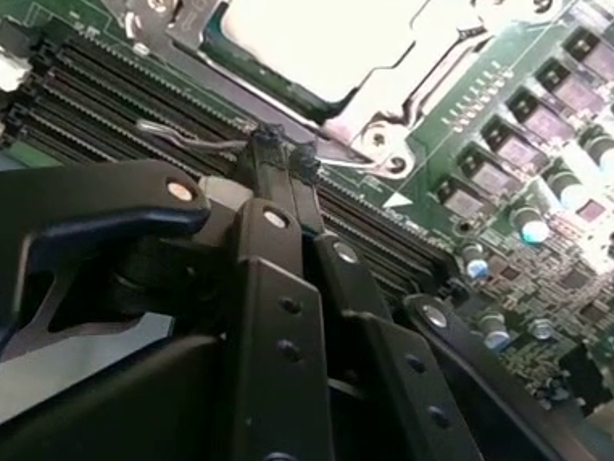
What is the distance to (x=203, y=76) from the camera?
17.1 cm

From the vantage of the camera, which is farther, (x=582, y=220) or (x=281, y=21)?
(x=582, y=220)

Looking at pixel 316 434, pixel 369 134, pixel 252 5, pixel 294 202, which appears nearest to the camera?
pixel 316 434

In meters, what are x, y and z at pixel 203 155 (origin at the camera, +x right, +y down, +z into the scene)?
(-0.030, -0.022, 0.183)

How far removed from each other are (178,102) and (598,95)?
11.4cm

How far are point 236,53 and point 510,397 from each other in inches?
4.17

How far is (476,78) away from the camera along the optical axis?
178 mm

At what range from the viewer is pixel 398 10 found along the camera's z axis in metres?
0.159

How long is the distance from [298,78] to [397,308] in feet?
0.238

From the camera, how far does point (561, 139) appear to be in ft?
0.619

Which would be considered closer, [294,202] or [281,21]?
[294,202]

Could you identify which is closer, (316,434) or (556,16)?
(316,434)

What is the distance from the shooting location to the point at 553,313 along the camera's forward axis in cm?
22.8

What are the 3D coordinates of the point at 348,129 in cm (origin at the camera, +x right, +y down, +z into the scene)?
(1.1, -2.8, 17.8)

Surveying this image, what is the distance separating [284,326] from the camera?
3.45 inches

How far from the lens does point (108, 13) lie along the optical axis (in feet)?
0.531

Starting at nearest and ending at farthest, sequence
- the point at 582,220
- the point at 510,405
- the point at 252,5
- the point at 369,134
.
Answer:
the point at 510,405 < the point at 252,5 < the point at 369,134 < the point at 582,220

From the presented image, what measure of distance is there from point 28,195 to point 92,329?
2.9 centimetres

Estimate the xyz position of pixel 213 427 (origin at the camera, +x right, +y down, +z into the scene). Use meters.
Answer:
(-0.011, 0.022, 0.072)

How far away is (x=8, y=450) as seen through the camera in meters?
0.058

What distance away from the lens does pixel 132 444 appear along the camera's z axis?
0.066 meters

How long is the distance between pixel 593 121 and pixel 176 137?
116 millimetres

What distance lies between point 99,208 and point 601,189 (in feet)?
0.521
